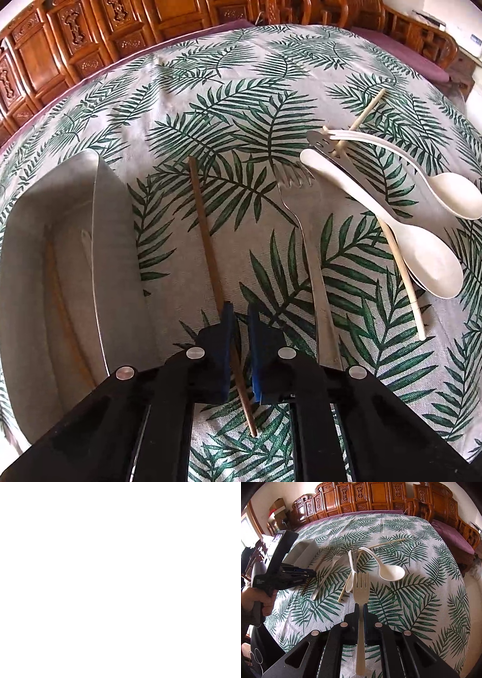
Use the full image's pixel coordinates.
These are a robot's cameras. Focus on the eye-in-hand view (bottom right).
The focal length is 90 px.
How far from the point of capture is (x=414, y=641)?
54 millimetres

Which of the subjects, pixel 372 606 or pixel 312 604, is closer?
pixel 372 606

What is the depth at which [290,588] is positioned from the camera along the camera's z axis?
0.762ft

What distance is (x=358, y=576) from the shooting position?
0.503 ft

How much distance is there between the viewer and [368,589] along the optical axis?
143 mm

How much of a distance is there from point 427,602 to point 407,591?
5.4 centimetres

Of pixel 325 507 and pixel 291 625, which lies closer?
pixel 291 625

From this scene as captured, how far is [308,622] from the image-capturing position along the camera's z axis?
17.9 cm

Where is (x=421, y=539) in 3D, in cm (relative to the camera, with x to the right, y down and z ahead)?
(23.9, -17.3, 27.5)

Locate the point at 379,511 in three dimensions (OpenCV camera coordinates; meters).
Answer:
(0.214, -0.831, 0.821)

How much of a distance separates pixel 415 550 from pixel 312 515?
1726 mm

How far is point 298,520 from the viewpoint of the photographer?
1.215 meters

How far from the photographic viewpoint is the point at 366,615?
96 millimetres

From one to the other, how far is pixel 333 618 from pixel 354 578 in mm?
97

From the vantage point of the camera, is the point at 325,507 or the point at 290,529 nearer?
the point at 325,507

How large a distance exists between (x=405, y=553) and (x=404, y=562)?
3.7cm

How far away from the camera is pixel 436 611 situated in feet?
0.468

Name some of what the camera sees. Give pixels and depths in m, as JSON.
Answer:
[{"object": "cream plastic fork", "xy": [361, 596], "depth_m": 0.137}]
